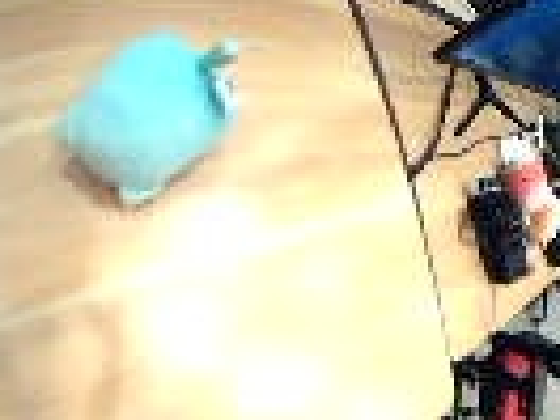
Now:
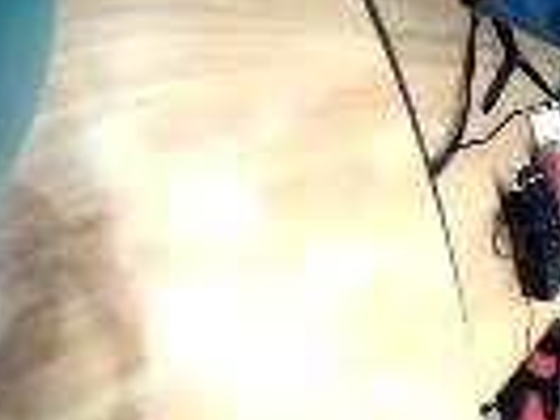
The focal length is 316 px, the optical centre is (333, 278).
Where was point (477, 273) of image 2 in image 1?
[446, 255]
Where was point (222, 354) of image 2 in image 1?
[272, 248]
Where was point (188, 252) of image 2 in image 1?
[259, 186]
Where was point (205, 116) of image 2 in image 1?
[273, 116]
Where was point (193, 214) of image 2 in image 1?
[263, 167]
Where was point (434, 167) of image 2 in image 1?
[412, 171]
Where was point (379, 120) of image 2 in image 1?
[373, 132]
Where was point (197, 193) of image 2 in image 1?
[266, 156]
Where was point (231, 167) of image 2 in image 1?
[285, 146]
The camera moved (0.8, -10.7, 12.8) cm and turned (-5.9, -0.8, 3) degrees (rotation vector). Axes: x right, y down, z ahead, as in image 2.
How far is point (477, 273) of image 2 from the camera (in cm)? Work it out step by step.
Match in image 1: (446, 255)
Lens distortion: too large to triangulate
Depth ≈ 41.2 cm
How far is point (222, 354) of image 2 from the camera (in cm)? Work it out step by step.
Match in image 1: (272, 248)
Lens distortion: small
Without the rotation = (272, 248) rotated by (5.9, 0.8, -3) degrees = (273, 218)
Disparity in y = 218 − 354 = -136 px
Pixels from centre = 218 − 278 = -60 px
Depth = (focal length × move down − pixels from centre × move ahead) / disparity = (316 × (-10.7) − (-60) × 12.8) / (-136) = (-3381.2 − (-768)) / (-136) = -2613.2 / (-136) = 19.2 cm
